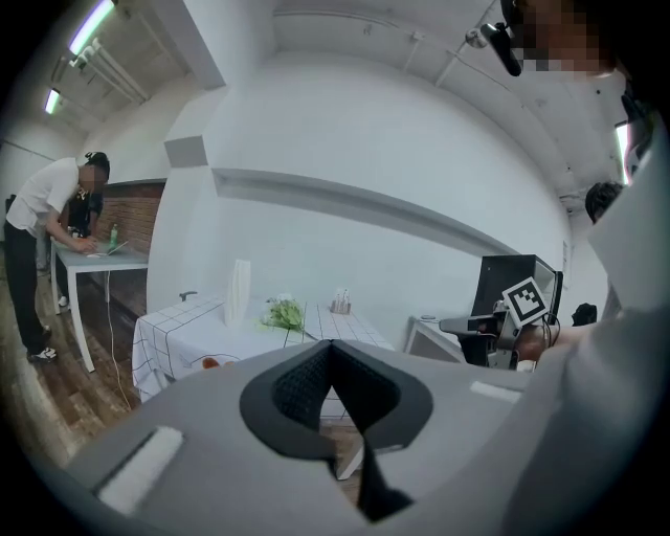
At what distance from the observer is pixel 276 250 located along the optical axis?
39.59 inches

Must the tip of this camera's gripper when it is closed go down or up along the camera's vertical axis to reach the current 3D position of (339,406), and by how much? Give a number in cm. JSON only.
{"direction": "down", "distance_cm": 31.6}

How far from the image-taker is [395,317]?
1.06 metres

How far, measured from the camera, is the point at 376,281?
1.05m

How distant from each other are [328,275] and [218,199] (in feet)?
3.24

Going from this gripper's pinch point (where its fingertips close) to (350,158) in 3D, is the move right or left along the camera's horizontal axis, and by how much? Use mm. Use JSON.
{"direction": "right", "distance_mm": 101}

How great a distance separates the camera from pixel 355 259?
1.03 m

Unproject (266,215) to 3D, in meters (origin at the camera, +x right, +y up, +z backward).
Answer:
(-0.446, 0.342, -0.995)

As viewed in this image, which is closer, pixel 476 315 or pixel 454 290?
pixel 476 315

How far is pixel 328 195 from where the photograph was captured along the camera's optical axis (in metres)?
1.01

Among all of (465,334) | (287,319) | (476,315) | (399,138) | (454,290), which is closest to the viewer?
(465,334)

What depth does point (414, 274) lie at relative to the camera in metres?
1.06

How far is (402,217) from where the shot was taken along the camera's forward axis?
104.8 centimetres

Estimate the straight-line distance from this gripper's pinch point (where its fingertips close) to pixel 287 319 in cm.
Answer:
44.2

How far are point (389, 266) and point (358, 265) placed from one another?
22.3 centimetres

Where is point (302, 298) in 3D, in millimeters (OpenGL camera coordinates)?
(-201, -220, -1020)

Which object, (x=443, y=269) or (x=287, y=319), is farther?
(x=443, y=269)

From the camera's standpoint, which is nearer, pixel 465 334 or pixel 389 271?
pixel 465 334

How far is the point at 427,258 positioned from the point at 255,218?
4.120 ft

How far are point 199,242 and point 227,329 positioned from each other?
0.84 metres

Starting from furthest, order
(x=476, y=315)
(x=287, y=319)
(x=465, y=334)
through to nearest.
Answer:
(x=476, y=315) → (x=287, y=319) → (x=465, y=334)

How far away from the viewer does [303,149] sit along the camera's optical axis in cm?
84.4

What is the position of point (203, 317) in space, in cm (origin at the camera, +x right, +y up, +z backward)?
(-42.0, -17.1, -41.8)

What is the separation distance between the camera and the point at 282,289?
1.01 meters

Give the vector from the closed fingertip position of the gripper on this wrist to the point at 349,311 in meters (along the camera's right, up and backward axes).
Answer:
(0.084, -0.201, -0.743)

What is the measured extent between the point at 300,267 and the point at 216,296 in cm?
52.9

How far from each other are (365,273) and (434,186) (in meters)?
0.77
